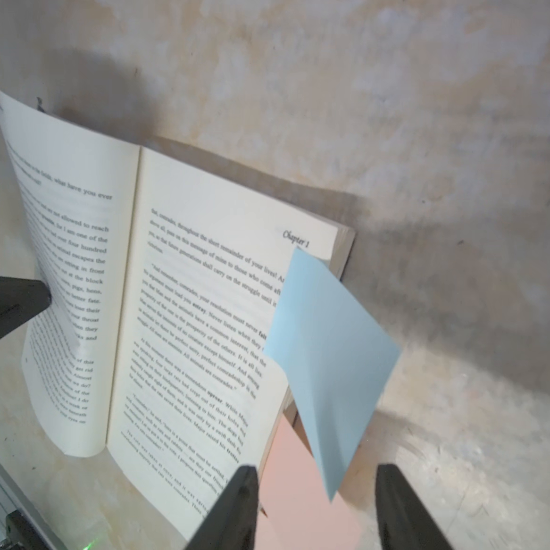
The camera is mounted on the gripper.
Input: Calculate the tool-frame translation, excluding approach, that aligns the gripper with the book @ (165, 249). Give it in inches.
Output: left 3.7 inches and up 0.9 inches
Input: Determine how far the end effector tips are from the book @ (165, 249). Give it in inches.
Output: 5.9 inches
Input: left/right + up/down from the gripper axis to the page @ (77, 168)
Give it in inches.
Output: left 5.3 inches and up 2.6 inches
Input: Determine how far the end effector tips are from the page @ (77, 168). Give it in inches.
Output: 7.5 inches
